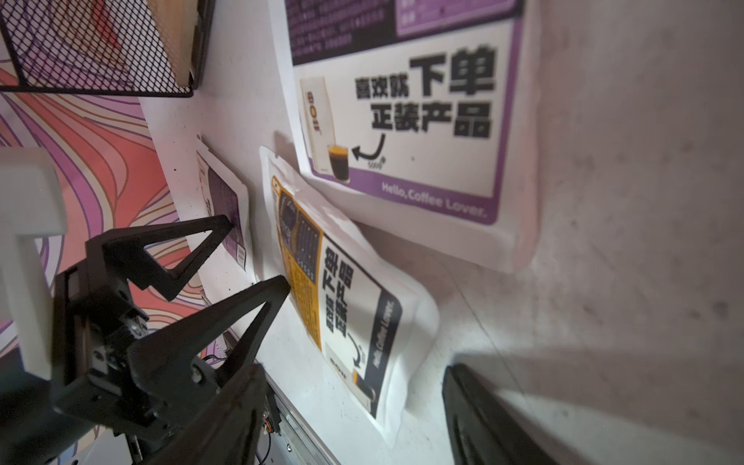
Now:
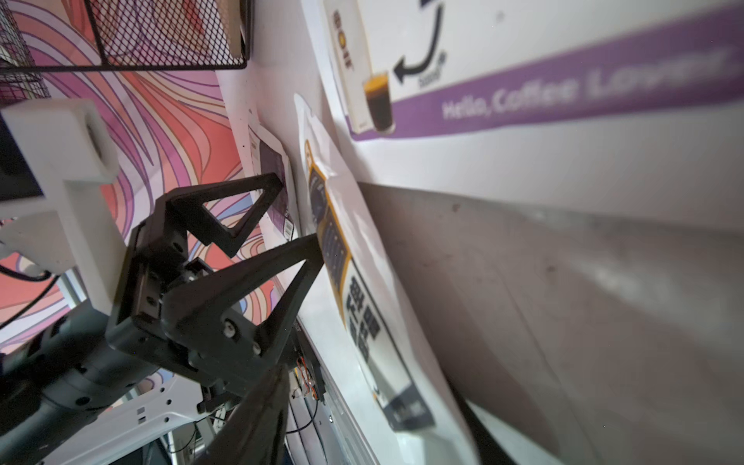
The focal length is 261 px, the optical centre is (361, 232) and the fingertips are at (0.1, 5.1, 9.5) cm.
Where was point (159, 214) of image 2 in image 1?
[96, 260]
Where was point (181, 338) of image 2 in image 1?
[153, 389]
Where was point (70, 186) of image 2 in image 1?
[20, 240]
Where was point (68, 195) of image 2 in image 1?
[18, 249]
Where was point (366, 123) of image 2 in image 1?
[327, 170]
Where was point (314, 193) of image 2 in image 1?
[284, 211]
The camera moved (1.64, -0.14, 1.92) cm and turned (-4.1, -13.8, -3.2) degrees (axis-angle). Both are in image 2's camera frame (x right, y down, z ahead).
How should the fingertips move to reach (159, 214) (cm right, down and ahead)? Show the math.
Same point in image 1: (96, 260)
Lens distortion: small
Without the rotation = (96, 260) rotated by (4.1, 13.8, 3.2) degrees = (200, 227)
Shift in x = 200 - 159 = 41 px
Pixels from centre = 200 - 361 = -161 px
Depth = (focal length · move right - pixels from centre · move ahead) / shift = (261 · 1.64 - (-161) · 1.92) / 41 = (428.04 - (-309.12)) / 41 = 737.16 / 41 = 18.0 cm
Right of the camera ≈ -14.0 cm
Down from the camera ≈ -1.1 cm
Offset = (right, down, depth) - fingertips = (-14.0, -1.1, 18.0) - (0.1, 5.1, 9.5) = (-14.1, -6.2, 8.5) cm
Between the fingers? no
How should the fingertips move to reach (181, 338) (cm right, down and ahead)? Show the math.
Same point in image 1: (153, 389)
Lens distortion: small
Without the rotation = (153, 389) rotated by (4.1, 13.8, 3.2) degrees = (239, 337)
Shift in x = 239 - 181 = 58 px
Pixels from centre = 239 - 361 = -122 px
Depth = (focal length · move right - pixels from centre · move ahead) / shift = (261 · 1.64 - (-122) · 1.92) / 58 = (428.04 - (-234.24)) / 58 = 662.28 / 58 = 11.4 cm
Right of the camera ≈ -7.9 cm
Down from the camera ≈ 4.3 cm
Offset = (right, down, depth) - fingertips = (-7.9, 4.3, 11.4) - (0.1, 5.1, 9.5) = (-8.0, -0.8, 1.9) cm
Between the fingers? no
